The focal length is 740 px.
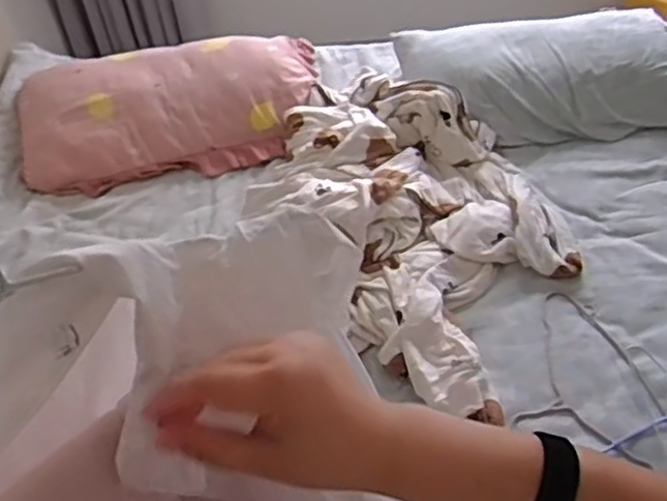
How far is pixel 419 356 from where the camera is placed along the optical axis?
120.0cm

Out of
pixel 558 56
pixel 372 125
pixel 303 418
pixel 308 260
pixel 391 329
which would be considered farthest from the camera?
pixel 558 56

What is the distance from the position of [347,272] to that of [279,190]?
839 millimetres

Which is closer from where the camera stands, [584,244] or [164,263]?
[164,263]

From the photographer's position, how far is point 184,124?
66.62 inches

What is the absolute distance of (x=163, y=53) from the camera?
1.80 meters

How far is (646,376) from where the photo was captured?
1190mm

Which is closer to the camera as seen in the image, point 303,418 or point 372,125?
point 303,418

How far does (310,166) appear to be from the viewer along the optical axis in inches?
57.56

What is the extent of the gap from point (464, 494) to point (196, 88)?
141.7 cm

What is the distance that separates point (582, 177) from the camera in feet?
5.05

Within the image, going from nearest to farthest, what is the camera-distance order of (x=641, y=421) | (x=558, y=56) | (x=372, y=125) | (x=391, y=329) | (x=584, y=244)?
(x=641, y=421)
(x=391, y=329)
(x=584, y=244)
(x=372, y=125)
(x=558, y=56)

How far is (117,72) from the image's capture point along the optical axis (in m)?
1.76

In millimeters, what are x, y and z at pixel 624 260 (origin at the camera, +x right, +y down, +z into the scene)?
(551, 19, 1389)

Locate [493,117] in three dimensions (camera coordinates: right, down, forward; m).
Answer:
(0.361, -0.299, 1.663)

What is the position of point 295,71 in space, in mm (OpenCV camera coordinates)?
(-91, -425, 1775)

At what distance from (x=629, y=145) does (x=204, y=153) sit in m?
0.95

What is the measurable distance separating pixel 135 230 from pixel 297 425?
127.1 cm

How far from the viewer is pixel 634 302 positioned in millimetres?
1319

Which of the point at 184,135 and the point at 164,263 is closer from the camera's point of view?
the point at 164,263

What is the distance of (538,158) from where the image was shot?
1611 millimetres

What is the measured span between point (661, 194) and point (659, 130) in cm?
21.5

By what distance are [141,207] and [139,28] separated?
1414 mm
